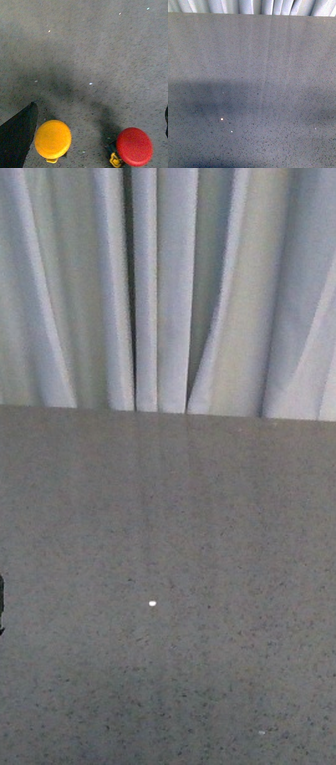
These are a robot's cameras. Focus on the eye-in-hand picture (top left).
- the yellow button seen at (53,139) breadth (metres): 0.039
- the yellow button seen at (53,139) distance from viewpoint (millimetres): 157
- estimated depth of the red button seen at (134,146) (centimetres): 16.0
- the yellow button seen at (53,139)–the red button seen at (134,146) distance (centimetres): 8.3
